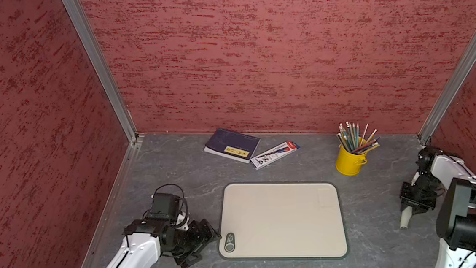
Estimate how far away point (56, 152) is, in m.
0.82
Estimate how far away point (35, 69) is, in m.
0.74
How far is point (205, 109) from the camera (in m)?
1.17
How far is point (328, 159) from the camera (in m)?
1.15
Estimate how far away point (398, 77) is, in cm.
106.2
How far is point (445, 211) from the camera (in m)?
0.63
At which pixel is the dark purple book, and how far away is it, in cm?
(228, 144), 118.2 cm
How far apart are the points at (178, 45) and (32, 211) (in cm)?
61.1
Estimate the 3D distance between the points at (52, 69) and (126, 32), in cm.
24.7
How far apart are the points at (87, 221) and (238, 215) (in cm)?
48.1
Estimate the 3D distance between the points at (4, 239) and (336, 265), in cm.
82.0
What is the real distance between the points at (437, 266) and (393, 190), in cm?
45.2
